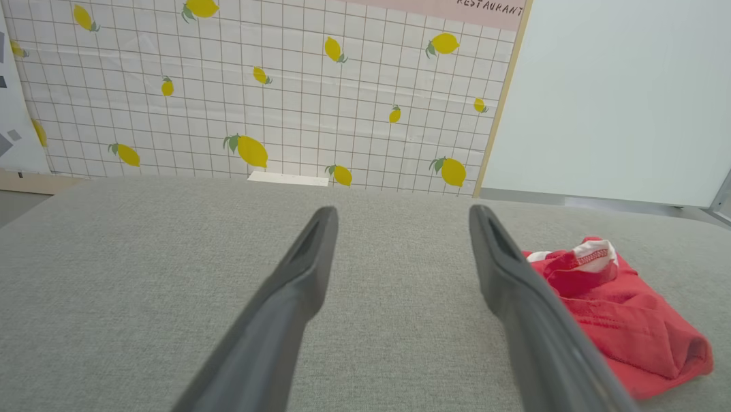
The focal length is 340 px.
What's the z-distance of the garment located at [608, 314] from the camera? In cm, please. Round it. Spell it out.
twenty-three centimetres
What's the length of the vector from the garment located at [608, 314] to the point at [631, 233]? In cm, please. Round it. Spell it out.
thirty centimetres
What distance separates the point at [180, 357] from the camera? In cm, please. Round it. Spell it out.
twenty-three centimetres
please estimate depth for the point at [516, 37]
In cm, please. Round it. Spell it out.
eighty-two centimetres
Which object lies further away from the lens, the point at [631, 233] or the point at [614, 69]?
the point at [614, 69]
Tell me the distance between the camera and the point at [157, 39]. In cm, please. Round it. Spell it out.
eighty-one centimetres
